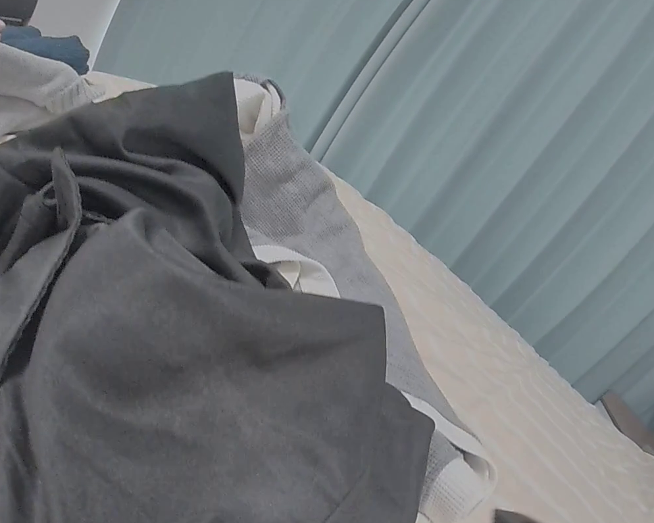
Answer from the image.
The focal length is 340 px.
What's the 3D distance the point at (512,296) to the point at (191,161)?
112.1 centimeters
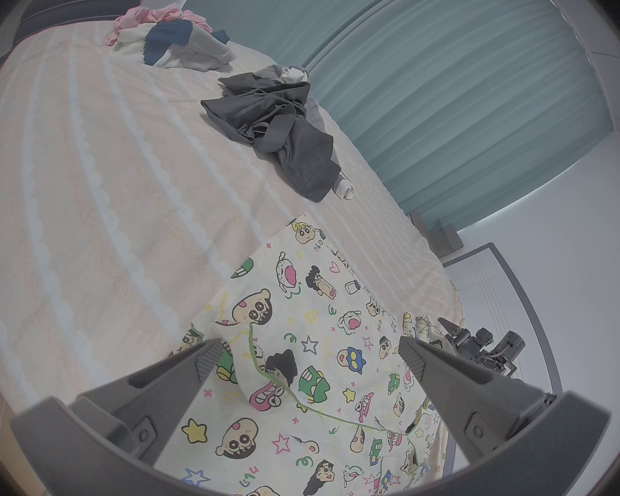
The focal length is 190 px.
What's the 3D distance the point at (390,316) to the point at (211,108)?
52.3 centimeters
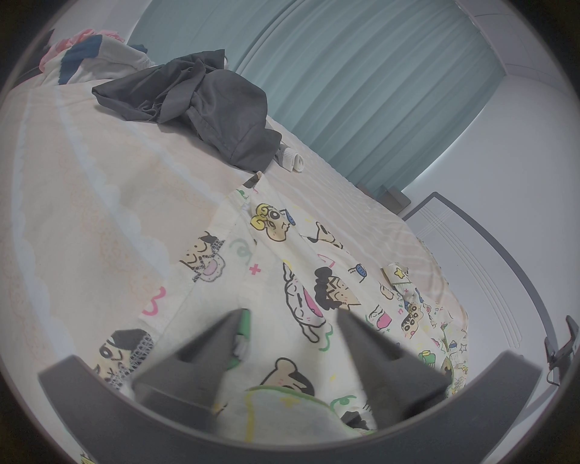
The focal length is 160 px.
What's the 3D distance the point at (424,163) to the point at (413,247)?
128.6 centimeters
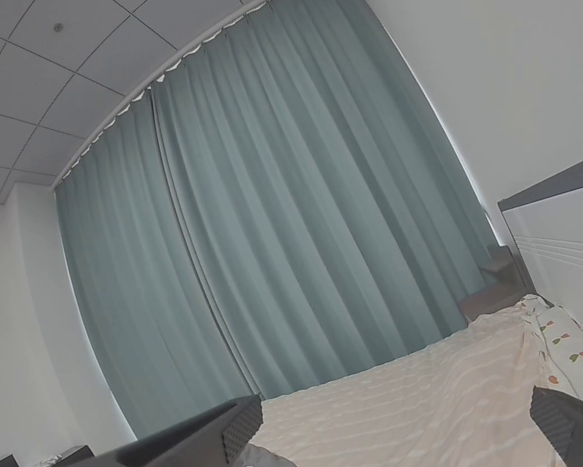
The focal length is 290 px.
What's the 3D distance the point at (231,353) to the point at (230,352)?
0.8 centimeters
